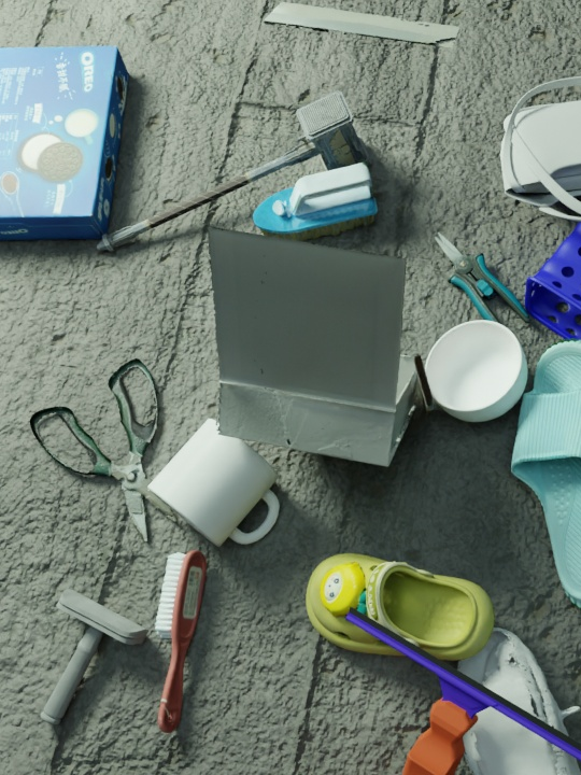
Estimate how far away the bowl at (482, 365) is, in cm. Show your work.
Edge pixels: (425, 370), (528, 370)
True span across the line of sight ~ 10.6 cm
Span in the image = 528 - 425 = 103 px
Focal length ~ 990 px
Depth = focal length * true span / span in the image = 990 * 10.6 / 103 = 101.9 cm
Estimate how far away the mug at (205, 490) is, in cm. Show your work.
Edge pixels: (175, 454), (272, 528)
True span across the line of sight ~ 12.1 cm
Span in the image = sqrt((272 - 175)**2 + (528 - 454)**2) = 122 px
Depth = focal length * true span / span in the image = 990 * 12.1 / 122 = 98.2 cm
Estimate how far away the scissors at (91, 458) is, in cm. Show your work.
Edge pixels: (143, 362), (143, 540)
True span across the line of sight ~ 18.5 cm
Span in the image = 540 - 362 = 178 px
Depth = focal length * true span / span in the image = 990 * 18.5 / 178 = 102.9 cm
